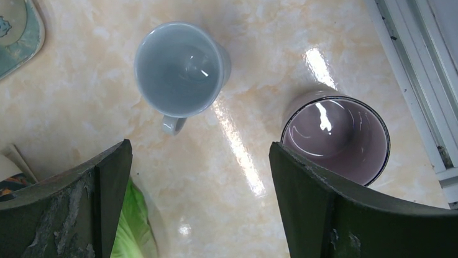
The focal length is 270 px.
### Which would a vertical shutter slit moving right-to-left across the frame expose last, the purple mug seen at [334, 132] or the light blue mug seen at [183, 64]?
The light blue mug.

### Sweeping the purple mug seen at [334, 132] closer to the light blue mug seen at [183, 64]: fingers go on which side of the purple mug seen at [334, 132], right or left, in the camera view?
Right.

